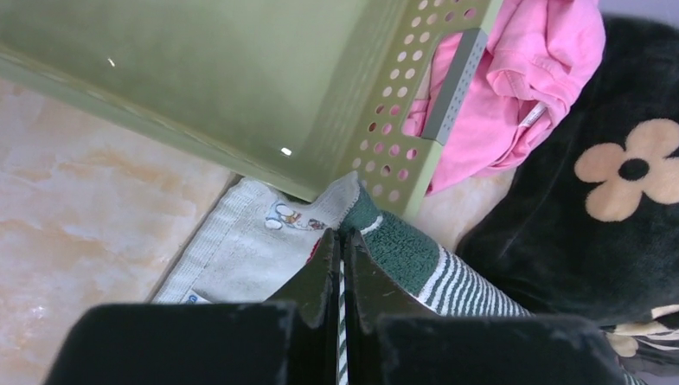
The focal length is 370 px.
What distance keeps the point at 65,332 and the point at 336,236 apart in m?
0.189

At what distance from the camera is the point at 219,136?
0.787 feet

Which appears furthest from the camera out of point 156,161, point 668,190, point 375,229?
point 668,190

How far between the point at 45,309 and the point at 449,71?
0.280m

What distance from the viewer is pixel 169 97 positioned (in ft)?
0.720

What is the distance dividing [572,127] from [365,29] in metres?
0.283

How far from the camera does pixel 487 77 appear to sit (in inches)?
12.12

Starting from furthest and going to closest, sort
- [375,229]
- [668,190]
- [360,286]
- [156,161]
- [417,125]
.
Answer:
[668,190], [417,125], [156,161], [375,229], [360,286]

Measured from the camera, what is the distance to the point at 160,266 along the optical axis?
239 mm

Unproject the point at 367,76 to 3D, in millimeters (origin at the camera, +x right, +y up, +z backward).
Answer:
(22, 91, -292)

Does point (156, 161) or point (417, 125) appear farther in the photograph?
point (417, 125)

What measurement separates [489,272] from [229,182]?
29.4 centimetres

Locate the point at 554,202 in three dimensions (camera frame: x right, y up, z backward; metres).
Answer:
(0.232, -0.011, -0.397)

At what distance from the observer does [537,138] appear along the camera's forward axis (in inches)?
14.98

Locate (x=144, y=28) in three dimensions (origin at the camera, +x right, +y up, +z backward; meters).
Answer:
(-0.108, 0.091, -0.206)

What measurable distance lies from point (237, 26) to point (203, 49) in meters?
0.026

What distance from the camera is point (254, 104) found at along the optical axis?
9.77 inches

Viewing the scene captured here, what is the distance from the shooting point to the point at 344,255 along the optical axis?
0.118m

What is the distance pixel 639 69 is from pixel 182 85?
1.470ft

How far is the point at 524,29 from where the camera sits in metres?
0.296

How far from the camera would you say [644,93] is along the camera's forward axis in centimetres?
37.8

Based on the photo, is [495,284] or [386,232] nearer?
[386,232]

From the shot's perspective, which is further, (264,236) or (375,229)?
(264,236)
